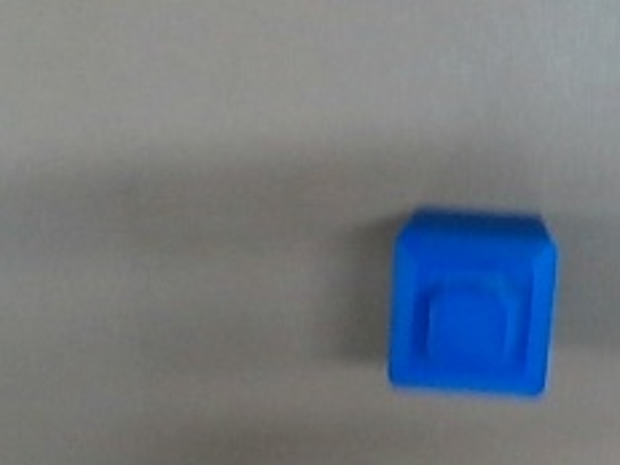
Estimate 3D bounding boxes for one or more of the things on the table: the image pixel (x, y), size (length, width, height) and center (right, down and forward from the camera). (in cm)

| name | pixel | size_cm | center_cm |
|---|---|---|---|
| blue cube | [473, 294] | [4.8, 4.4, 7.4] | [5.0, 1.8, 31.6] |

